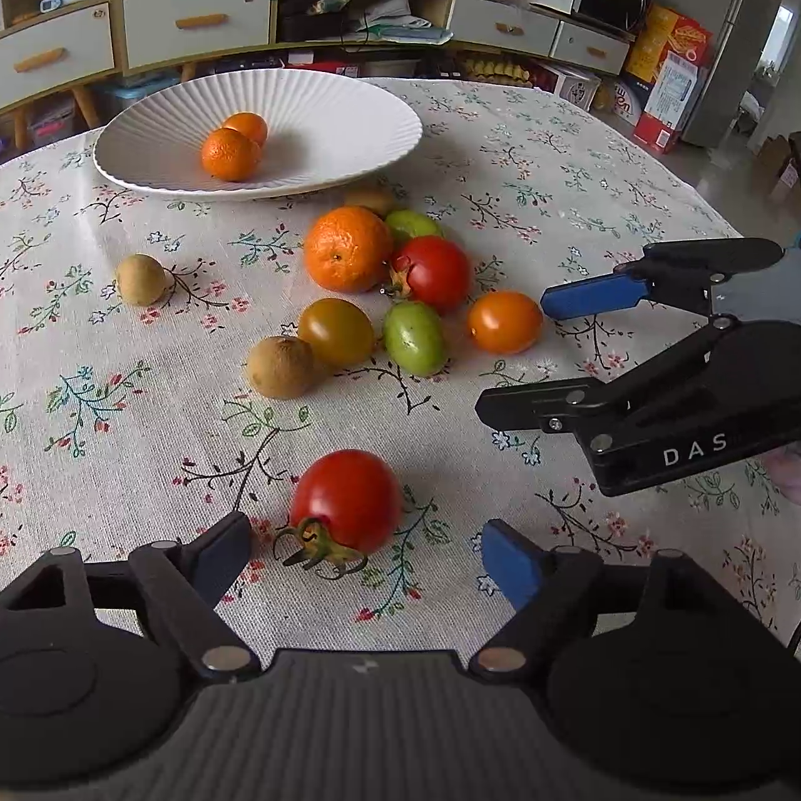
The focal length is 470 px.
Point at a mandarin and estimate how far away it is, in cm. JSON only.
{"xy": [346, 248], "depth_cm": 19.5}
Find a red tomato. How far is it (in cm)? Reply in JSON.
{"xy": [433, 274], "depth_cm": 20.0}
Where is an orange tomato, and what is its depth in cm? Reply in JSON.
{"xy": [505, 321], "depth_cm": 19.7}
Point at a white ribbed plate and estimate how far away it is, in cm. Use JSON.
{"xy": [335, 129], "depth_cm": 28.7}
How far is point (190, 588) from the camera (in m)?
0.081
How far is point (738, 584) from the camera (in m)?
0.158
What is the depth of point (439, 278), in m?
0.201
